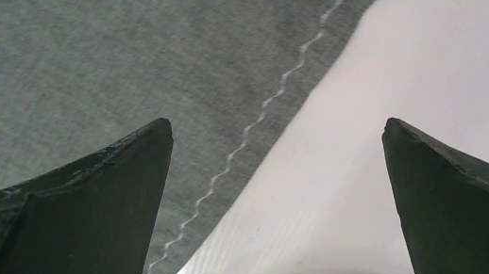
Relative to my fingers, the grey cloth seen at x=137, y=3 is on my left.
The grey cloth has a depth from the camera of 21 centimetres.
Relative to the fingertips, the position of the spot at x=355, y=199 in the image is lower.
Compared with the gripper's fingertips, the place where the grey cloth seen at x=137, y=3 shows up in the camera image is higher.
